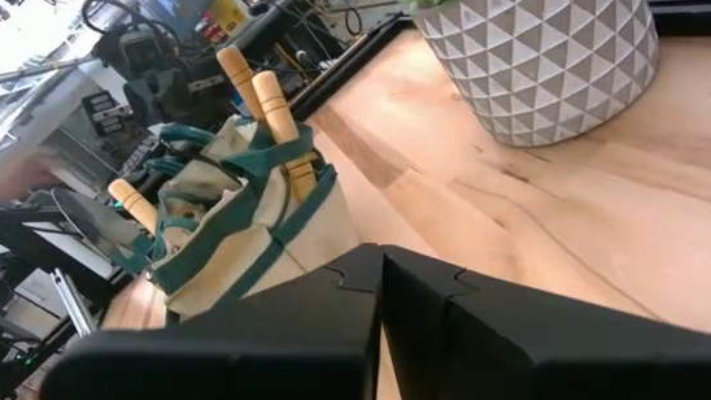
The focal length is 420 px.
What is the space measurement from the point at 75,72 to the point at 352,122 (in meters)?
4.78

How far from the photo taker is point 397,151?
0.45 meters

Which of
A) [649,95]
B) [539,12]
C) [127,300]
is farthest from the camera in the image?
[127,300]

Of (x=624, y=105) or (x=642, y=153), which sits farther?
(x=624, y=105)

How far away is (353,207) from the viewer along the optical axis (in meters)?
0.43

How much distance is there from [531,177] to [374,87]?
37.5 cm

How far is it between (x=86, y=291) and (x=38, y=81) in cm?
452.8

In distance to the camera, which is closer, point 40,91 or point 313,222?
point 313,222

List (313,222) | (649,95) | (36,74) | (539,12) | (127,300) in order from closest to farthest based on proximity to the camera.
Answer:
(313,222), (539,12), (649,95), (127,300), (36,74)

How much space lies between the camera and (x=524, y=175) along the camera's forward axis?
11.93 inches

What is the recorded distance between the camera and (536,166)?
0.30m

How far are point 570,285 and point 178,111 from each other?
481mm

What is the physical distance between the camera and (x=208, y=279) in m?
0.22

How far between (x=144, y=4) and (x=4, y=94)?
397.6 cm

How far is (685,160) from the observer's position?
23.2cm

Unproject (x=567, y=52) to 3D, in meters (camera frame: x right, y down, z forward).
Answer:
(0.127, -0.089, 0.254)

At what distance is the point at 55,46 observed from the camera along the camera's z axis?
13.144 feet

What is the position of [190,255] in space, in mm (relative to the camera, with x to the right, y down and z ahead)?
(-85, 28, 214)

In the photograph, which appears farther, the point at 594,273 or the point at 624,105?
the point at 624,105

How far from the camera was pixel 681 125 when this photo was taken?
0.25 meters

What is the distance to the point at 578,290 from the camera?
0.726 ft

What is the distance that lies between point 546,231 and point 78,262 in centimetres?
77.8

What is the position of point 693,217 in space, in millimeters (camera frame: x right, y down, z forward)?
(165, 8, 210)
